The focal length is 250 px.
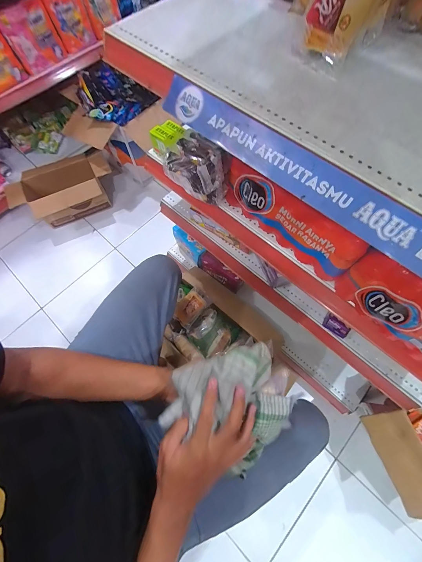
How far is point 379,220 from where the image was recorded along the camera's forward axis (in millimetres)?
286

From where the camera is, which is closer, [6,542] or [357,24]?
[6,542]

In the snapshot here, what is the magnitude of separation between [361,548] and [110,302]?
1057 mm

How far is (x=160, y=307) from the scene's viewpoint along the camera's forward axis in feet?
1.898

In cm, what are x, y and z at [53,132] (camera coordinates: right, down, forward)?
(-81.0, -76.4, 127.0)

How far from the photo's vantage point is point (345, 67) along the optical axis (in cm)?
35.4

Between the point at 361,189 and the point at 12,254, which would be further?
the point at 12,254

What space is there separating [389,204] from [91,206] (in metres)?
1.256

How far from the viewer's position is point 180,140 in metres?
0.488

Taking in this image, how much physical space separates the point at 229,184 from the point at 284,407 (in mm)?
425

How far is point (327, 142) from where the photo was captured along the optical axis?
0.307 meters

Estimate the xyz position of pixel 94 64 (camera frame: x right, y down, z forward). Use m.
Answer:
(-0.509, -0.947, 1.081)

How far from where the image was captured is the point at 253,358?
0.347 m

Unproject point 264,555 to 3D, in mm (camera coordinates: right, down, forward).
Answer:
(164, 835, 751)

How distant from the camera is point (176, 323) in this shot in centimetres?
93.1

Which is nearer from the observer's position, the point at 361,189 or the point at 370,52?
the point at 361,189

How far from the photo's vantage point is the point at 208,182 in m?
0.479

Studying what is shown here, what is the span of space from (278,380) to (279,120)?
1.212ft

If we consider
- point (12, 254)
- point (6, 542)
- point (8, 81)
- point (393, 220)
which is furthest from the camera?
point (12, 254)

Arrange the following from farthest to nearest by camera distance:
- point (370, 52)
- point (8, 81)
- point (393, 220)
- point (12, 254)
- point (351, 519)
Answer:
point (12, 254) → point (8, 81) → point (351, 519) → point (370, 52) → point (393, 220)

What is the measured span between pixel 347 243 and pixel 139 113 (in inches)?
41.12

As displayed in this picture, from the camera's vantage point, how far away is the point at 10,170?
121.9cm

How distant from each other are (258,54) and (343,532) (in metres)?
1.246
